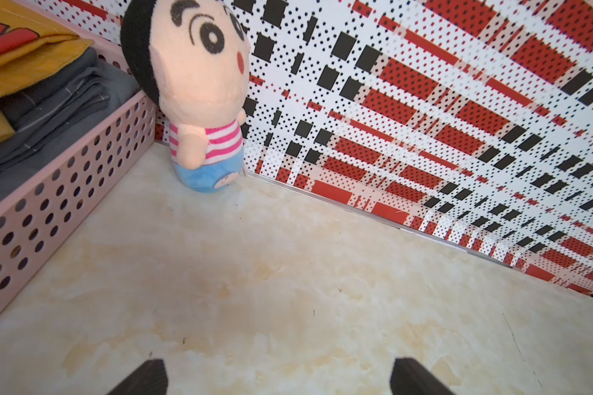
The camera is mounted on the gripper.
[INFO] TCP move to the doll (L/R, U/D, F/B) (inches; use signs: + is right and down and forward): (-3, -4, 7)
